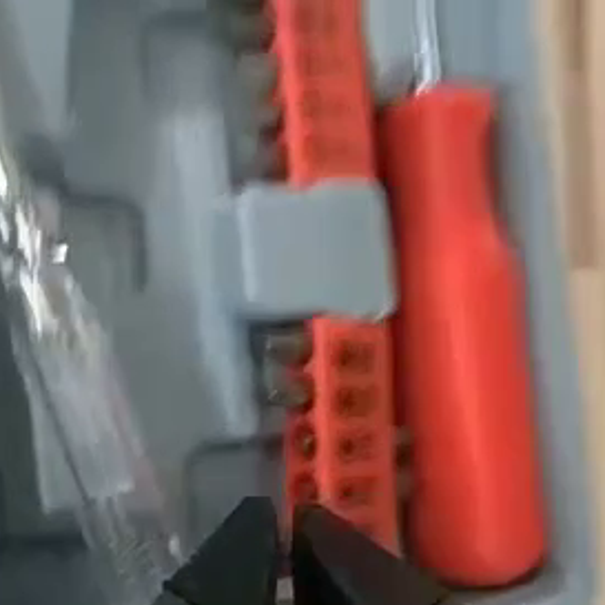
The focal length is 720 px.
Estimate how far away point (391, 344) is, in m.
0.129
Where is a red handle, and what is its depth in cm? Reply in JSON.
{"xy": [459, 324], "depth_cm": 12.3}
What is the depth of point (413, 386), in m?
0.127
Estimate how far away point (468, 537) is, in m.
0.123
